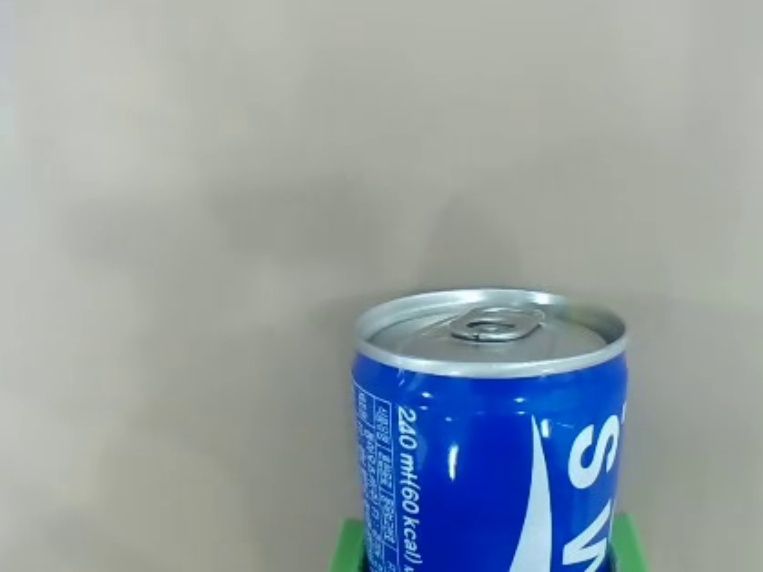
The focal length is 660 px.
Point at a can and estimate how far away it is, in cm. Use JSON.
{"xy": [490, 390], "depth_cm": 10.1}
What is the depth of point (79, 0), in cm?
12.7
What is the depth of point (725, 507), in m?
0.16
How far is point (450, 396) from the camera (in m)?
0.10
